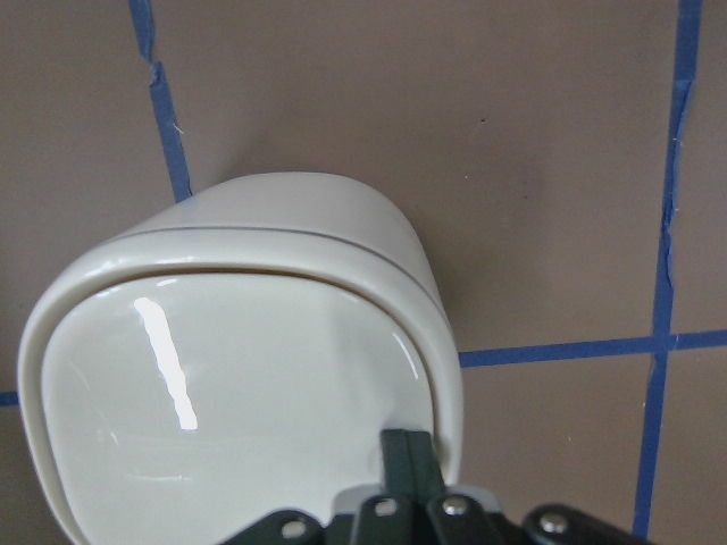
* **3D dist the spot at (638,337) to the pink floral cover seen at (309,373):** No pink floral cover in this image
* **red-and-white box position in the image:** No red-and-white box visible
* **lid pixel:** (228,387)
